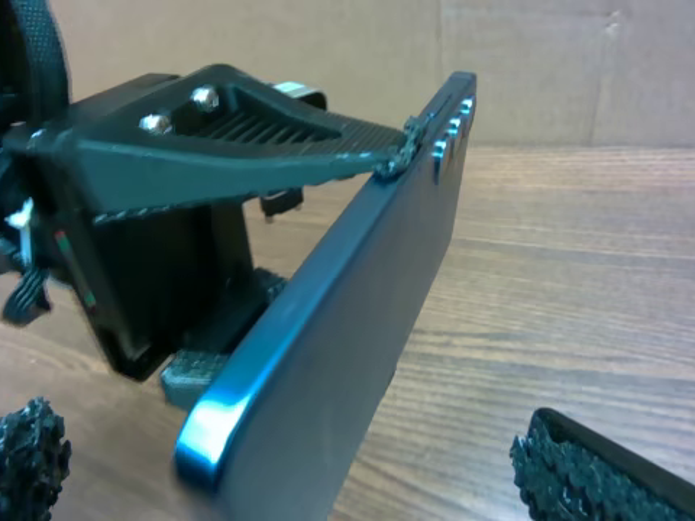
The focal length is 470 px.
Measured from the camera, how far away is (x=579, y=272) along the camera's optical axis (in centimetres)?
38.1

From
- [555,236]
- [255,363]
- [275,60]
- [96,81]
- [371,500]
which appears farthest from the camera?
[96,81]

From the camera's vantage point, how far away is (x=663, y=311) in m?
0.342

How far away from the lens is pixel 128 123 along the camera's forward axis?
0.116 m

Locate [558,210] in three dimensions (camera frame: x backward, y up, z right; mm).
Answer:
(-436, 44, 185)

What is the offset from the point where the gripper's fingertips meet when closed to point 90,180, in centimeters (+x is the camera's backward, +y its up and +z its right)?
(-1.8, 5.5, -5.5)

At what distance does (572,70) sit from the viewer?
1.507ft

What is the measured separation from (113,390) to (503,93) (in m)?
0.468

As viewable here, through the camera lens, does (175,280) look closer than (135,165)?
No

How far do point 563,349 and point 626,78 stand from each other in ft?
0.898

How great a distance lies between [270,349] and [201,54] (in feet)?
2.051

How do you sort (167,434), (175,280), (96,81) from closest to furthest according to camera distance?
(175,280) < (167,434) < (96,81)

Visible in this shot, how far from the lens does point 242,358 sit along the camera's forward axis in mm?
73

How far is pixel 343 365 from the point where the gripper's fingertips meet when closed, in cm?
1.7

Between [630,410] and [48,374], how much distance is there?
1.492ft

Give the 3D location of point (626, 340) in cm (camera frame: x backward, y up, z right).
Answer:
(-33.1, -5.3, 18.4)

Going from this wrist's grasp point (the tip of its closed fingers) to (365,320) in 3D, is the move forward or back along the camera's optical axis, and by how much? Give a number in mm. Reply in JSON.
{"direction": "forward", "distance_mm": 18}

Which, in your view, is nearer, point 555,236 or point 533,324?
point 533,324

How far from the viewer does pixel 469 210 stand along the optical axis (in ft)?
1.507

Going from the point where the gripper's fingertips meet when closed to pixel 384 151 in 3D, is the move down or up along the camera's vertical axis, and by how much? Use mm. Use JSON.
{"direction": "up", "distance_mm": 61}

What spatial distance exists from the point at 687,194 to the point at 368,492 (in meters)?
0.360

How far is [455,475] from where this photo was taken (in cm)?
28.5

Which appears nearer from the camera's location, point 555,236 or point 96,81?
point 555,236

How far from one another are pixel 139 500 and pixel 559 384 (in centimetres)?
28.8

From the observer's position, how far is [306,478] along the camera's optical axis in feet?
0.311

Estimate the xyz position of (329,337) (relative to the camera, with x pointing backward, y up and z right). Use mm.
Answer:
(-91, -15, -4)

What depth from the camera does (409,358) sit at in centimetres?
35.0
